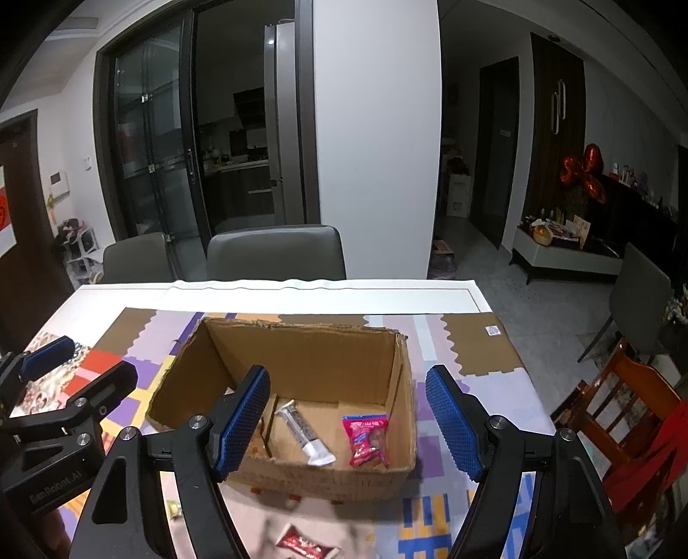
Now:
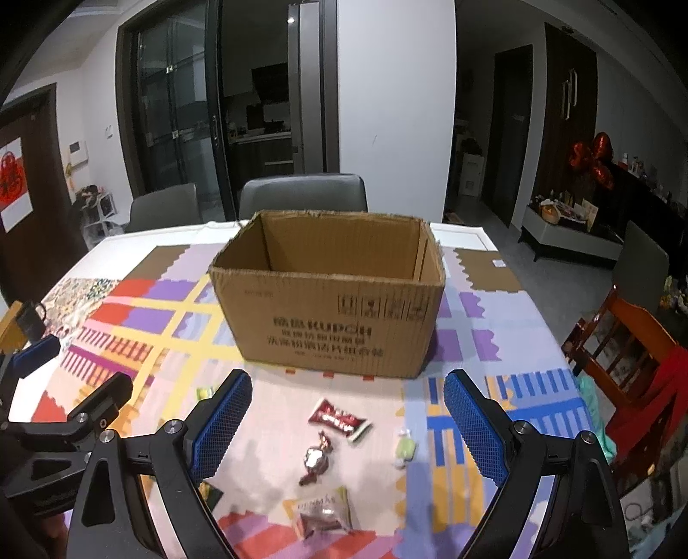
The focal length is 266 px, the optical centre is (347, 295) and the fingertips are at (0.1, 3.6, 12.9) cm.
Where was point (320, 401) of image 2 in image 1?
[286, 527]
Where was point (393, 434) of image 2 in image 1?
out of view
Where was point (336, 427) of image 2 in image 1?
[303, 555]
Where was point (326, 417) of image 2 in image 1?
[292, 546]
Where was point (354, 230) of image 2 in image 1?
[314, 343]
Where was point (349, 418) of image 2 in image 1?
[316, 549]
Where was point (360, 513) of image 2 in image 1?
out of view
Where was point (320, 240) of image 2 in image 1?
[275, 350]
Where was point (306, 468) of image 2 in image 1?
out of view
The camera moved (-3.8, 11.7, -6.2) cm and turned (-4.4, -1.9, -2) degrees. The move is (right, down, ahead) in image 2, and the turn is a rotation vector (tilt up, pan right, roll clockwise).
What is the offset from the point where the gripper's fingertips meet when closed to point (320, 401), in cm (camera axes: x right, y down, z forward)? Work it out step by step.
Match in image 1: (286, 527)
Lens distortion: too large to triangulate
Depth ≈ 28.9 cm
Right of the camera ≈ -3.2 cm
Down from the camera ≈ 12.2 cm
From the fingertips = (right, down, depth) − fingertips = (-3.2, 12.2, 28.9) − (0.1, 3.6, 12.9) = (-3.3, 8.6, 16.0) cm
Between the fingers? no
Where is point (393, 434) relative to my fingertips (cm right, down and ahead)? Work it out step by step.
Match in image 1: out of view, so can't triangulate
Depth ≈ 26.2 cm
Right of the camera ≈ 5.0 cm
Down from the camera ≈ 15.3 cm
From the fingertips = (right, down, depth) − fingertips = (5.0, 15.3, 26.2) − (0.1, 3.6, 12.9) = (4.9, 11.7, 13.3) cm
Between the fingers? no
